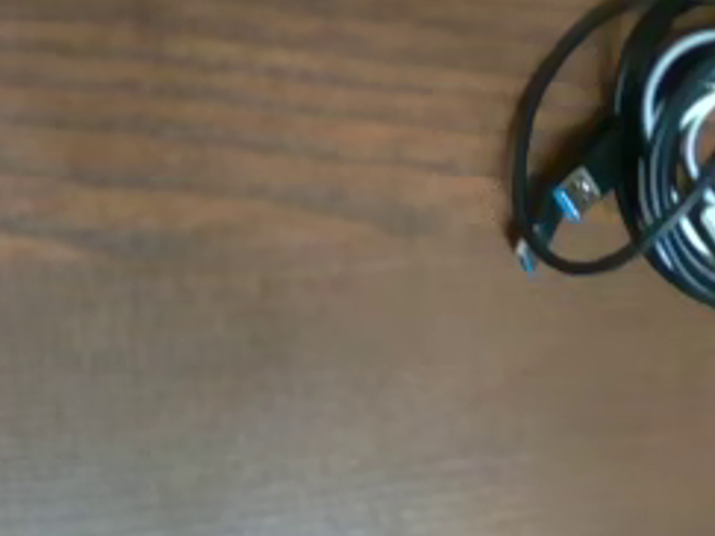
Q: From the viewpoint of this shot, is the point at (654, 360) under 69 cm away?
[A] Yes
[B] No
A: [A]
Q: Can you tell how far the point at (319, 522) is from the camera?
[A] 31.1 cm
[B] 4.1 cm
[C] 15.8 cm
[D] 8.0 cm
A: [A]
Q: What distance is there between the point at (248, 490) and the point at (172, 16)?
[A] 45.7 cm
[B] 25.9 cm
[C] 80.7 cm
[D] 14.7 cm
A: [D]
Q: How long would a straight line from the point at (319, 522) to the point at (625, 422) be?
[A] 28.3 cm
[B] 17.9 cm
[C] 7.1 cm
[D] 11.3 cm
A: [D]
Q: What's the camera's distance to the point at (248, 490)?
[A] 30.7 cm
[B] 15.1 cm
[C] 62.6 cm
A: [A]
